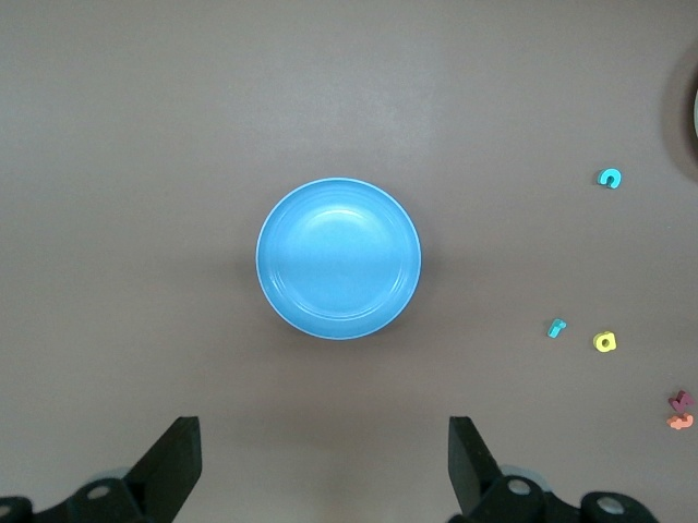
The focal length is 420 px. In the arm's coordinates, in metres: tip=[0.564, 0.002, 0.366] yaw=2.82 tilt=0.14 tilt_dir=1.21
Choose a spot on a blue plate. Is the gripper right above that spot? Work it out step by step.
Blue plate: pixel (339, 257)
Going straight down, the gripper lands at: (345, 248)
Offset right in the image ~ -0.008 m
Offset up in the image ~ -0.011 m
Image right, in the arm's axes = (cos(yaw), sin(yaw)) = (cos(2.82), sin(2.82)) = (-0.949, 0.316)
Image up, in the arm's axes = (-sin(yaw), cos(yaw)) = (-0.316, -0.949)
Move = offset right * image right + offset up * image up = -0.008 * (-0.949, 0.316) + (-0.011) * (-0.316, -0.949) = (0.011, 0.008) m
New position = tip + move = (0.564, 0.002) + (0.011, 0.008) = (0.575, 0.010) m
Distance to move = sqrt(0.011**2 + 0.008**2) = 0.014 m
Lined up (within 0.02 m)? 0.014 < 0.02, so yes
